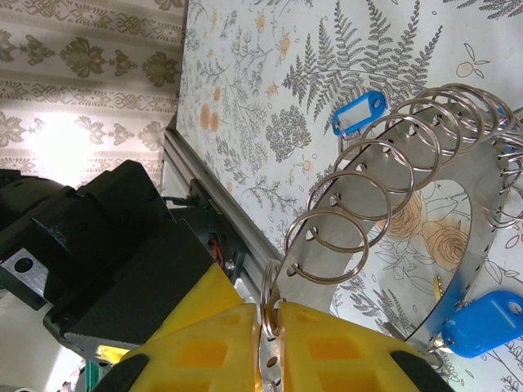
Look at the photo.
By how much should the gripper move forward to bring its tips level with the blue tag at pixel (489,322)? Around 4.8 cm forward.
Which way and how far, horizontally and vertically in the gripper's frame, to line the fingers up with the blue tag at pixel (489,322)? Shift 11.4 cm to the right and 5.5 cm down.
